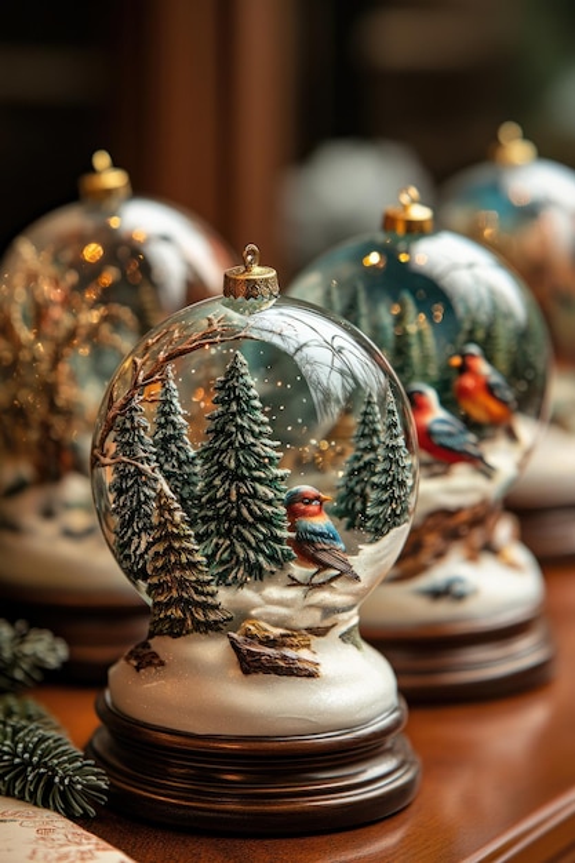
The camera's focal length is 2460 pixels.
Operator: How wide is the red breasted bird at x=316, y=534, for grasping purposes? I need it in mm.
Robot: 13 mm
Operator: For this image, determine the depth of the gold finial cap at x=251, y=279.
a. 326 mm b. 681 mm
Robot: b
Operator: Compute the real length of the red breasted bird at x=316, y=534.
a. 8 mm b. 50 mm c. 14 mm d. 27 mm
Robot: d
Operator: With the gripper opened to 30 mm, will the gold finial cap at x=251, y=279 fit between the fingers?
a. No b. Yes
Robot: b
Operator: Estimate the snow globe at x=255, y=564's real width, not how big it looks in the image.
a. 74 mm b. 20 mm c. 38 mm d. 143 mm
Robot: a
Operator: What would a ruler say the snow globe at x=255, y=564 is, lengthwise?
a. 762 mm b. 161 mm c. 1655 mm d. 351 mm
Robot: b
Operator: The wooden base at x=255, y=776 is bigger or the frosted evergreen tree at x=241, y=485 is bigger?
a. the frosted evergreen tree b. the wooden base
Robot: b
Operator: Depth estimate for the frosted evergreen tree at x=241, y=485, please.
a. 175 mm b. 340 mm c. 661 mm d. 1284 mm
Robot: c
